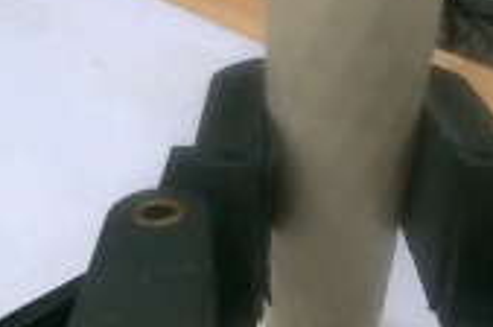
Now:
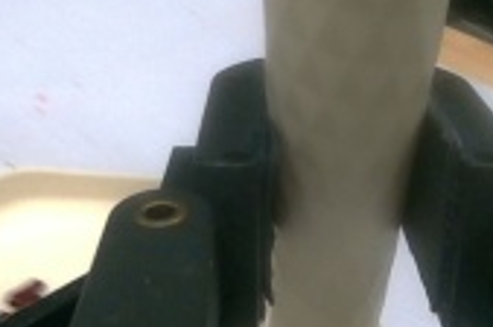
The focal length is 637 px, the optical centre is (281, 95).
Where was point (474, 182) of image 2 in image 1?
on the gripper
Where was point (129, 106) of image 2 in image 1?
out of view
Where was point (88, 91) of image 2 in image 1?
out of view
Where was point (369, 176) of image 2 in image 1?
on the gripper
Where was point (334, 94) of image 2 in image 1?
moved
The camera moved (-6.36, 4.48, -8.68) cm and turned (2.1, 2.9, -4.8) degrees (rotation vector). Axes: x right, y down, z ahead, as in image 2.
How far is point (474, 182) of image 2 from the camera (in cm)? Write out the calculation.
Match in image 1: it moves with the camera, so can't triangulate
Estimated depth ≈ 7.5 cm
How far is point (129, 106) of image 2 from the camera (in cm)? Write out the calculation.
Match in image 1: out of view, so can't triangulate
Estimated depth ≈ 37.5 cm
